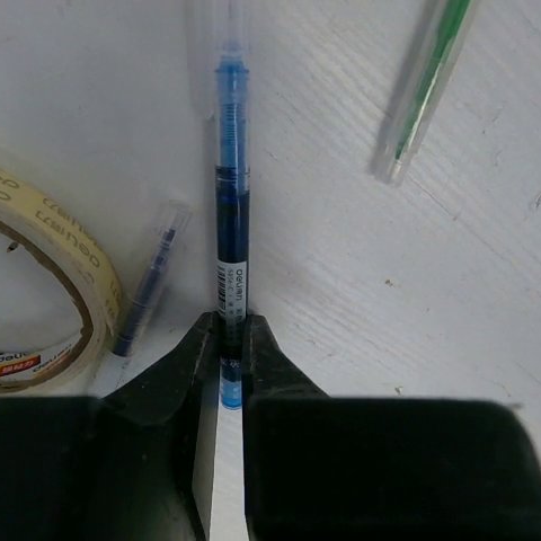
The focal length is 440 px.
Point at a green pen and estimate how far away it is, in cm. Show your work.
Pixel: (451, 19)
Opposite edges: (407, 82), (441, 95)
Span in the image = √((441 - 407)² + (95 - 82)²) = 36 px
Actual span ≈ 1.0 cm
Depth = focal length · actual span / span in the image = 440 · 1.0 / 36 = 12.2 cm
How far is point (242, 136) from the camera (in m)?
0.121
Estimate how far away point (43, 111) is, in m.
0.118
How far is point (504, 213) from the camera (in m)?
0.138
